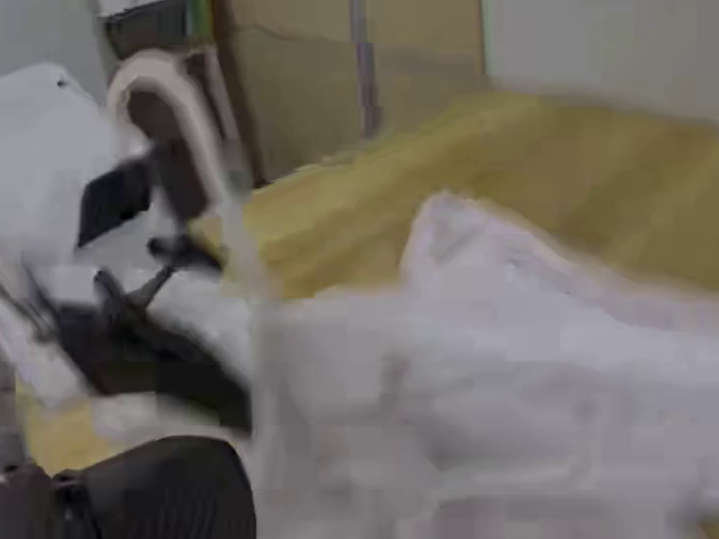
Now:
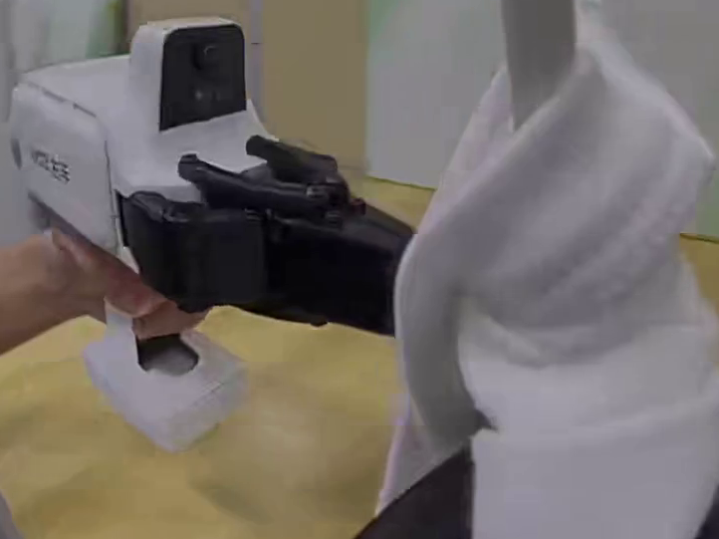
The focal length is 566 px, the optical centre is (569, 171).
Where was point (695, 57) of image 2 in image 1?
out of view
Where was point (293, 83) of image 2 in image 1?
out of view
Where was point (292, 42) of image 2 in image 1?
out of view
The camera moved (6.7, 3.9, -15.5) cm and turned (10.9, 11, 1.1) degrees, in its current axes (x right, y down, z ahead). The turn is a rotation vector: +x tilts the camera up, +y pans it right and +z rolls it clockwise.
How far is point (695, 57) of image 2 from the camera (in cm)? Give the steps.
Same point in image 1: out of view, so can't triangulate
Estimated depth ≈ 73.7 cm
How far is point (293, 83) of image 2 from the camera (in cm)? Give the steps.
Same point in image 1: out of view, so can't triangulate
Estimated depth ≈ 113.9 cm
